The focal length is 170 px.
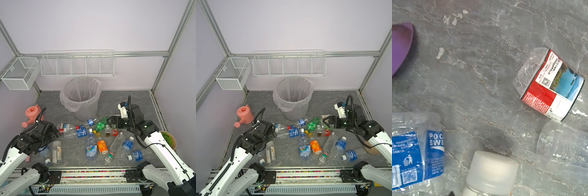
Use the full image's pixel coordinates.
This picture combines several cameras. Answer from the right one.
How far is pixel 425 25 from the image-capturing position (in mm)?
268

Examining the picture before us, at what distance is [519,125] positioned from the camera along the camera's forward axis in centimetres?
25.1

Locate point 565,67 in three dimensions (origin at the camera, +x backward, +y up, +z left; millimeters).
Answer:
(-224, 40, -106)

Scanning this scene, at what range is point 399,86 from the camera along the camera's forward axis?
25.5 cm

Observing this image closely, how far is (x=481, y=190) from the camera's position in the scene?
0.187m

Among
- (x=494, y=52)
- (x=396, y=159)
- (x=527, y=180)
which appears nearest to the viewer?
(x=396, y=159)

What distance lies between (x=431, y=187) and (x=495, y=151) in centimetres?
8.8

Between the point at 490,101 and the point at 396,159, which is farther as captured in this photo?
the point at 490,101

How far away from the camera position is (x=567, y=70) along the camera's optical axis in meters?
0.222

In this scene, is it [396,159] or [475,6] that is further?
[475,6]

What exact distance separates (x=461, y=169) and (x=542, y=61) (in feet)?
0.589

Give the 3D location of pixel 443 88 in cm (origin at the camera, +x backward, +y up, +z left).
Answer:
(-25.6, 1.1, 6.1)

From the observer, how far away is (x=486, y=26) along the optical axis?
27.1 cm

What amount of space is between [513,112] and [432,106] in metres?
0.112

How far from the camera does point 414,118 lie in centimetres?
19.4

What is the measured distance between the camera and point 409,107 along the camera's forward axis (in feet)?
0.826

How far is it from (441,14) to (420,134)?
168 mm

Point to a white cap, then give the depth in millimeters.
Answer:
[492,173], 192 millimeters
